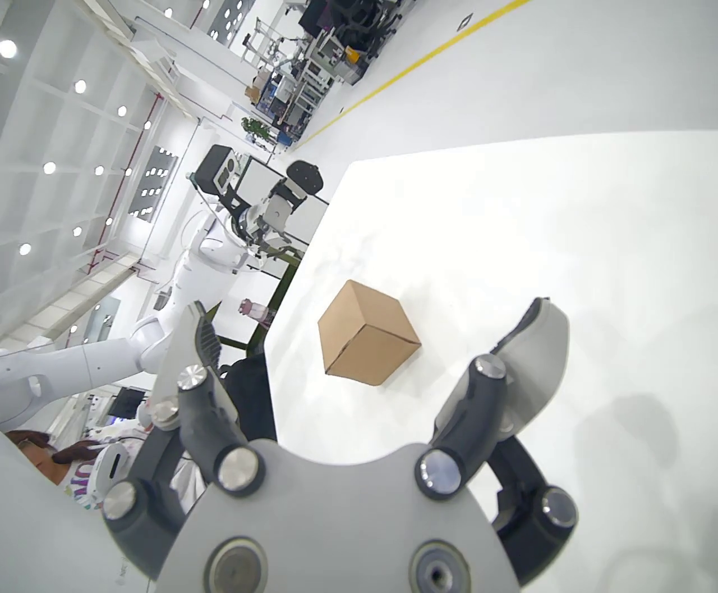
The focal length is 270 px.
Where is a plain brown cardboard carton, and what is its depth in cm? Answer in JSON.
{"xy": [367, 336], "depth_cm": 28.1}
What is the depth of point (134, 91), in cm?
507.2
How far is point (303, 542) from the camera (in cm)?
4.6
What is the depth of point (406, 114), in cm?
208.4
